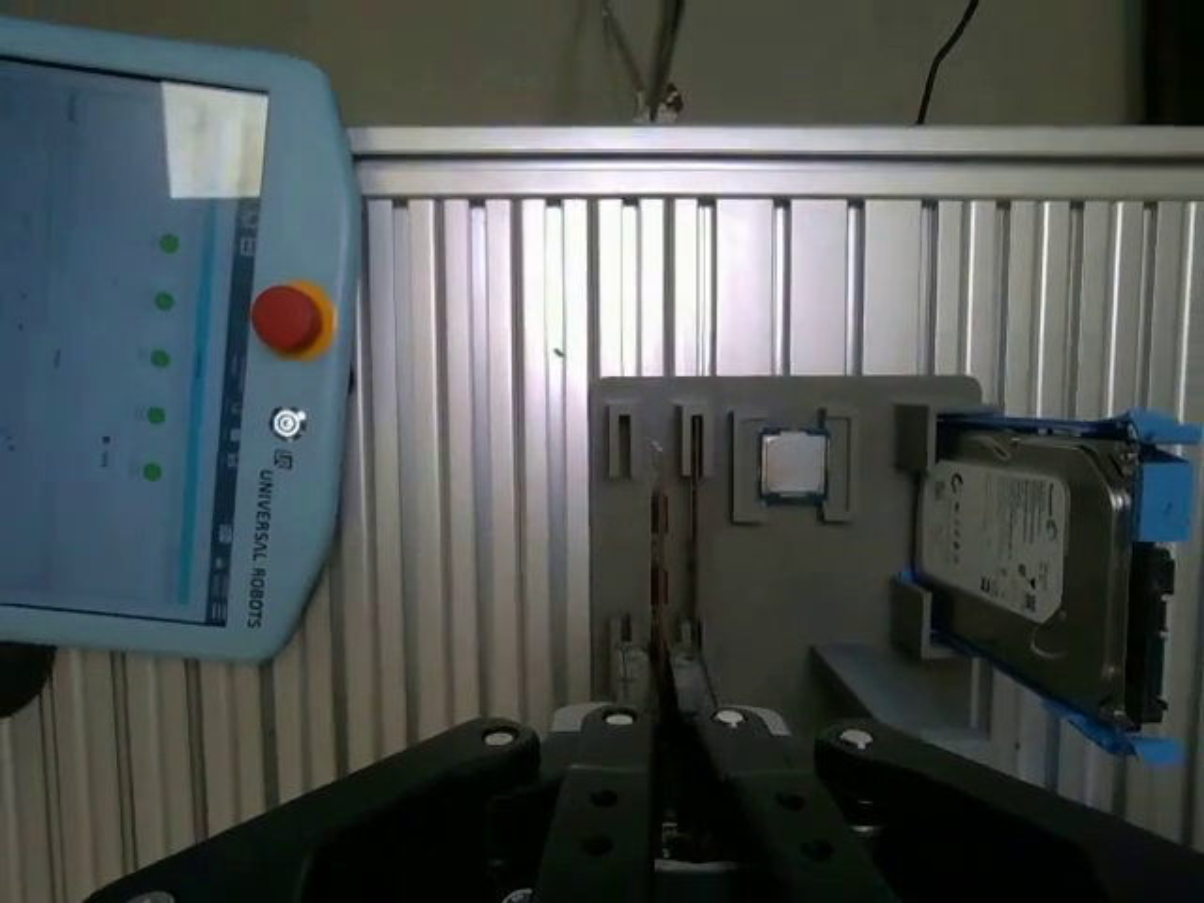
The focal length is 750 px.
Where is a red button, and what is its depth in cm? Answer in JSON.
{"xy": [286, 318], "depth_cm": 33.6}
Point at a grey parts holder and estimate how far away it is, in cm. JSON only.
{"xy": [796, 565], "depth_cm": 39.6}
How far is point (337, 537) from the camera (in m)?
0.398
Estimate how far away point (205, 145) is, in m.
0.348
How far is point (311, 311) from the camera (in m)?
0.339
